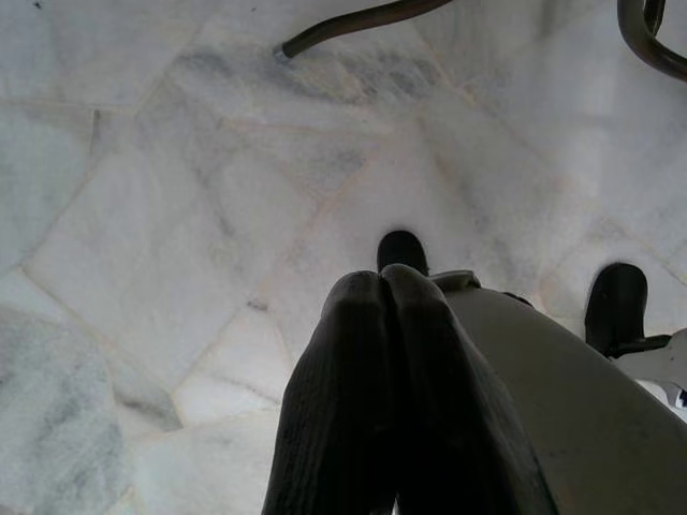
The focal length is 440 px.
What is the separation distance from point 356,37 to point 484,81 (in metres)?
0.190

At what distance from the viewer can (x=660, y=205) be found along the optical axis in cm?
59.2

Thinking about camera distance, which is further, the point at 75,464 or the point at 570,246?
the point at 75,464

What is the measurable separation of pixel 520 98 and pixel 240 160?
1.333ft

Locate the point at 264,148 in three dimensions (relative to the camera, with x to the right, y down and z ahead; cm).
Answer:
(-11.8, -15.5, 63.6)

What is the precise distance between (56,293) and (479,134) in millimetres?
685

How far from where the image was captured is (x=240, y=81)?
0.632 metres

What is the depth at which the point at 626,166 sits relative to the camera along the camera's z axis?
593 mm

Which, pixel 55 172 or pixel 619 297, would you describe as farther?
pixel 55 172

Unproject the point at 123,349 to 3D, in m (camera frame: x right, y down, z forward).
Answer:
(-0.345, 0.148, 0.674)

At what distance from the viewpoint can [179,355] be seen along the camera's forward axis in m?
0.666

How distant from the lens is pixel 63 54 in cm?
64.9

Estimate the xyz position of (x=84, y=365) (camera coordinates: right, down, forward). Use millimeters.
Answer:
(-411, 175, 680)

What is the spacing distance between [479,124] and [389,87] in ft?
0.451

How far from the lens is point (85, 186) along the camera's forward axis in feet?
2.175

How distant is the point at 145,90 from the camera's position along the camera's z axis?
645 mm

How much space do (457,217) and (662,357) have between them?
29.6 cm

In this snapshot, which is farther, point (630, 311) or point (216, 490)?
point (216, 490)

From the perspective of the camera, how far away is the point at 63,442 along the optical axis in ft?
2.265

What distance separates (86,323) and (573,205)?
2.458ft

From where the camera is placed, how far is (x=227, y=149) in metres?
0.641
